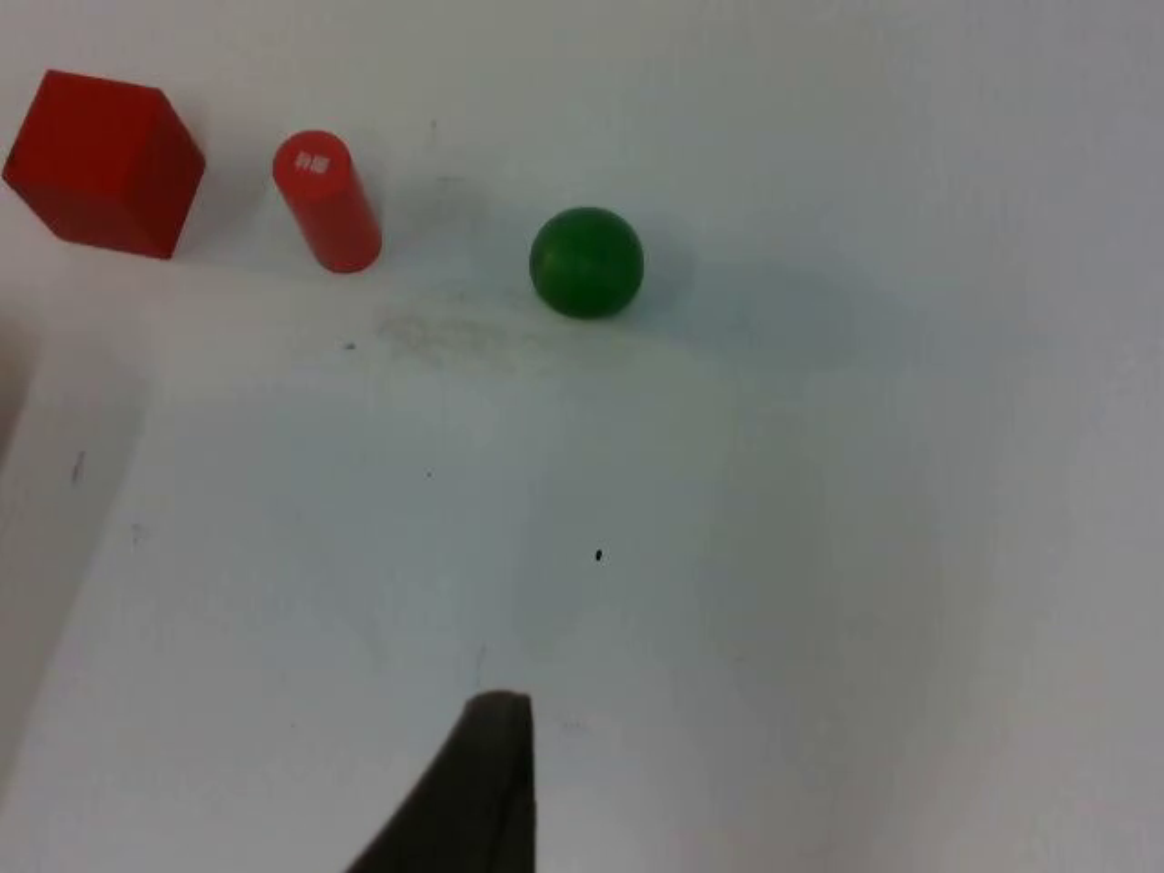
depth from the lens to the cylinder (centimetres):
40.5
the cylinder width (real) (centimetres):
2.7
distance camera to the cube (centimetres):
41.6
